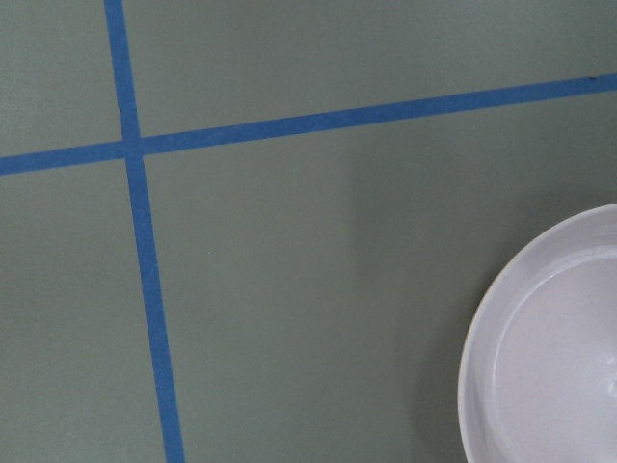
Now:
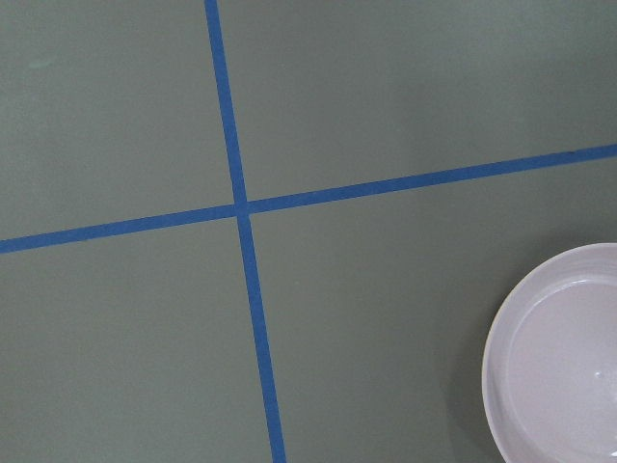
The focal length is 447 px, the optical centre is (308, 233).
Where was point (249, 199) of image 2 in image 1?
[143, 134]
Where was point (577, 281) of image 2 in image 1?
[595, 255]
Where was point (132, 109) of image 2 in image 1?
out of view
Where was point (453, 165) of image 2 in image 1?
[430, 92]
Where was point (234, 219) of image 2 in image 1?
[122, 162]
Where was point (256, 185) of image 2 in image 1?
[154, 116]
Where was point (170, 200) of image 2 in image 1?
[32, 133]
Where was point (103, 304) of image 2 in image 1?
out of view
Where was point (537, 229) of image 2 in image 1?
[542, 183]
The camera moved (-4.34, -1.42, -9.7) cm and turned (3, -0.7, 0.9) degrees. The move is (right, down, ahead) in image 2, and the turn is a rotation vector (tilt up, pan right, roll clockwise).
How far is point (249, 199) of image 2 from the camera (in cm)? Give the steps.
Same point in image 1: (143, 134)
Lens distortion: small
Without the rotation = (143, 134) rotated by (-3, 0.7, -0.9) degrees = (149, 161)
Disparity in x = 149 − 249 = -100 px
Pixels from centre = 149 − 308 = -159 px
Depth = (focal length × move right − pixels from centre × move ahead) ÷ disparity = (447 × (-4.34) − (-159) × (-9.7)) ÷ (-100) = (-1939.98 − 1542.3) ÷ (-100) = -3482.28 ÷ (-100) = 34.8 cm
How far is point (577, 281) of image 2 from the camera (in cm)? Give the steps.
Same point in image 1: (595, 255)
Lens distortion: small
Without the rotation = (595, 255) rotated by (-3, 0.7, -0.9) degrees = (604, 274)
Disparity in x = 604 − 577 = 27 px
Pixels from centre = 604 − 308 = 296 px
Depth = (focal length × move right − pixels from centre × move ahead) ÷ disparity = (447 × (-4.34) − 296 × (-9.7)) ÷ 27 = (-1939.98 − (-2871.2)) ÷ 27 = 931.22 ÷ 27 = 34.5 cm
